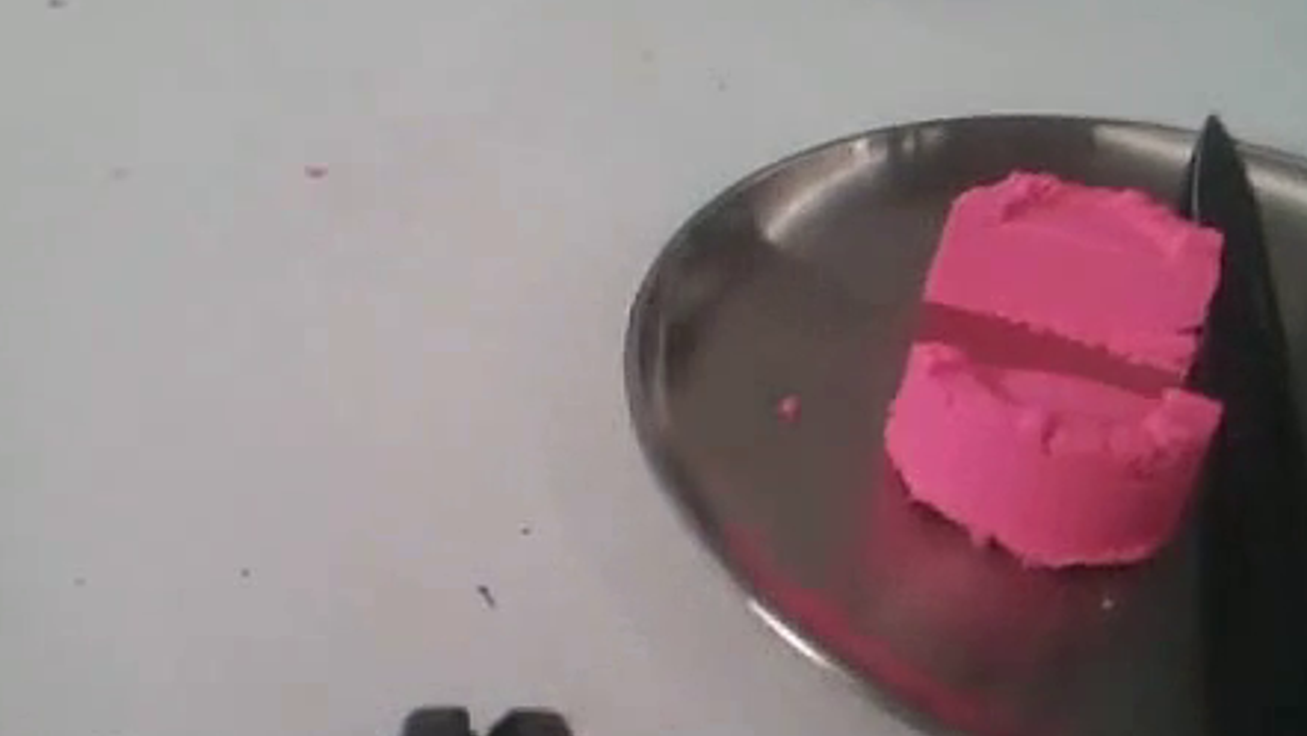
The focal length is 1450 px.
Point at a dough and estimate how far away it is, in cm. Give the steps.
Pixel: (1039, 459)
Opposite edges: (1029, 560), (1062, 374)
Size in the image = √((1062 - 1029)² + (560 - 374)²) = 189 px
Real size ≈ 4.3 cm
Distance = focal length × real size / size in the image = 1450 × 4.3 / 189 = 33.0 cm
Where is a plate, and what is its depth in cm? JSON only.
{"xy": [767, 317], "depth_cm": 39.2}
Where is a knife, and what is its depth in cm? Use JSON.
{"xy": [1267, 527], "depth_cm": 33.6}
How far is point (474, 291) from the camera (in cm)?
40.2
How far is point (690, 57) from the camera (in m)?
0.51
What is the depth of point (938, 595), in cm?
32.1
